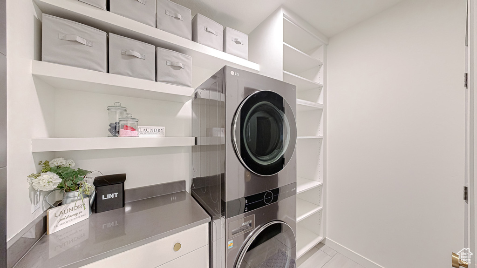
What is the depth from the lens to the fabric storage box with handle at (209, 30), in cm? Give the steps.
Edge pixels: (196, 14), (222, 50)
Actual span across the line of sight ≈ 38.0 cm
Span in pixels = √((222 - 196)² + (50 - 14)²) = 44 px
Focal length ≈ 160 px
Distance from the camera = focal length · actual span / span in pixels = 160 · 38.0 / 44 = 138.2 cm
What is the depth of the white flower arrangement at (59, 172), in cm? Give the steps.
Edge pixels: (28, 176), (86, 178)
Actual span across the line of sight ≈ 34.9 cm
Span in pixels = √((86 - 28)² + (178 - 176)²) = 58 px
Distance from the camera = focal length · actual span / span in pixels = 160 · 34.9 / 58 = 96.3 cm
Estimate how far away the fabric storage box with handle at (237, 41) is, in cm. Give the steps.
Edge pixels: (225, 27), (247, 59)
Actual span across the line of sight ≈ 36.3 cm
Span in pixels = √((247 - 225)² + (59 - 27)²) = 39 px
Distance from the camera = focal length · actual span / span in pixels = 160 · 36.3 / 39 = 148.9 cm
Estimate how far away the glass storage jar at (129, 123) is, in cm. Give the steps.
Edge pixels: (128, 113), (128, 137)
Actual span across the line of sight ≈ 17.3 cm
Span in pixels = 137 - 113 = 24 px
Distance from the camera = focal length · actual span / span in pixels = 160 · 17.3 / 24 = 115.3 cm
